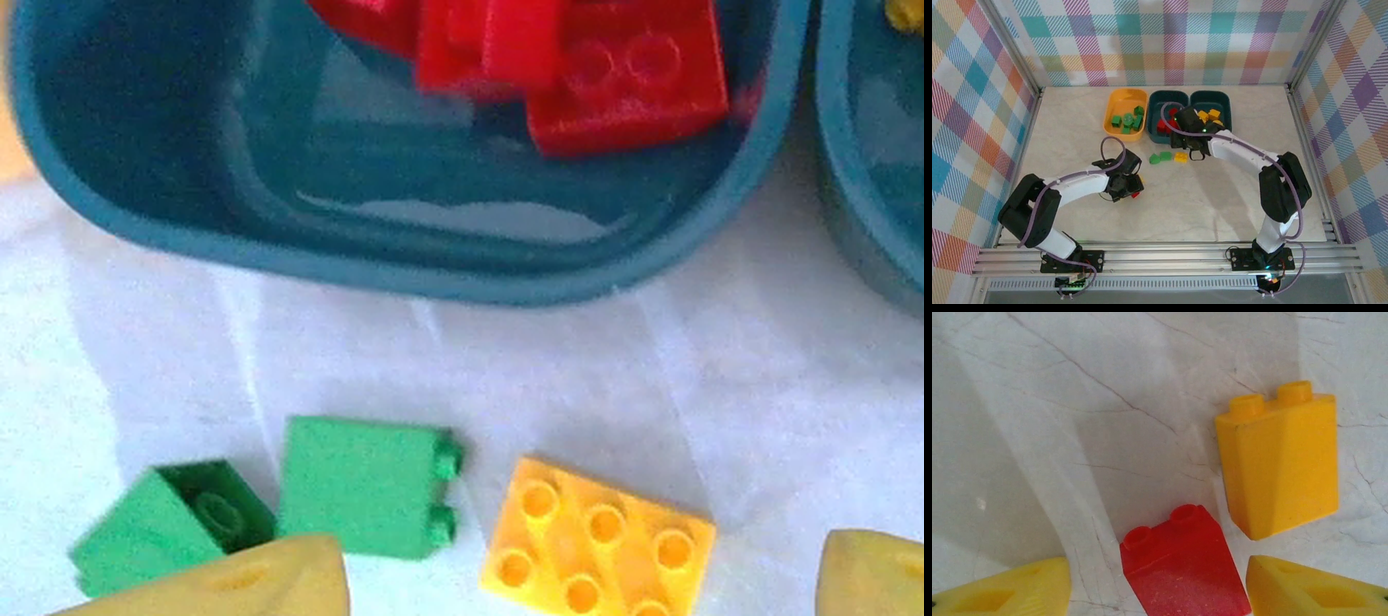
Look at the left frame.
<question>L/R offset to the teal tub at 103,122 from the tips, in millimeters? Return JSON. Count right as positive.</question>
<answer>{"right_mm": -107}</answer>
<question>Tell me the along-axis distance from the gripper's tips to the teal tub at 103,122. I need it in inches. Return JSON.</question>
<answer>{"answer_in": 4.3}</answer>
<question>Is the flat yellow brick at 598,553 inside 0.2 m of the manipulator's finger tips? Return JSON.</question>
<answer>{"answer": true}</answer>
